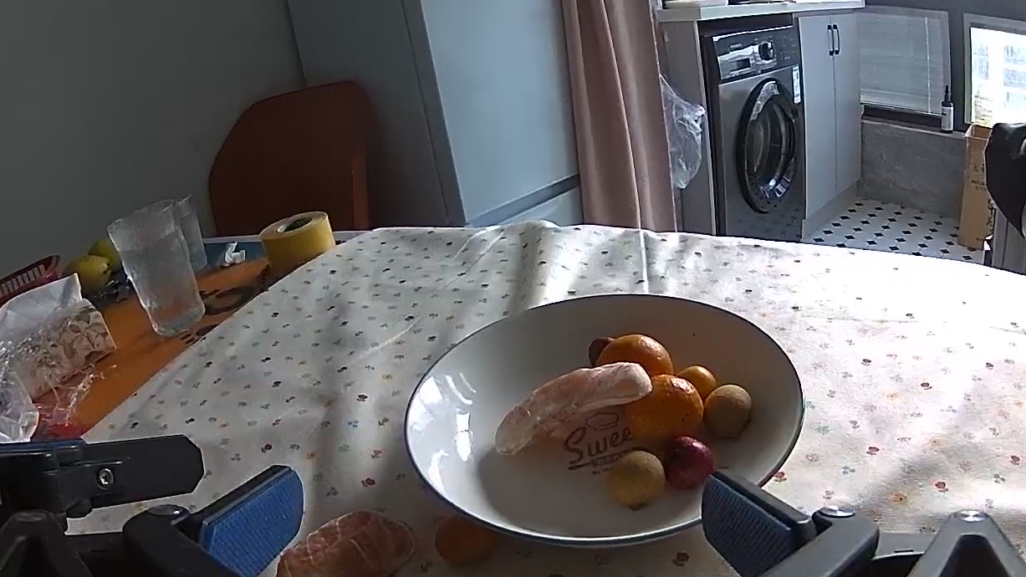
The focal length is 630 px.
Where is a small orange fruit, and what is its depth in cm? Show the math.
Position in the image: (467, 538)
Edges: (436, 531), (491, 557)
Apparent size = √((491 - 436)² + (557 - 531)²) = 61 px
True size ≈ 2.8 cm
Depth = focal length · true size / apparent size = 630 · 2.8 / 61 = 28.9 cm
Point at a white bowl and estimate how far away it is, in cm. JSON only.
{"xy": [448, 441], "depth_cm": 32.5}
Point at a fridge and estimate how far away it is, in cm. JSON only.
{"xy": [431, 14], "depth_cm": 100.1}
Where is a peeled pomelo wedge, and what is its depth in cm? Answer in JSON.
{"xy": [569, 407], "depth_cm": 30.4}
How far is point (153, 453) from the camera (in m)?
0.169
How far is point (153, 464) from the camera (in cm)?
16.8
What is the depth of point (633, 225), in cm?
137.5
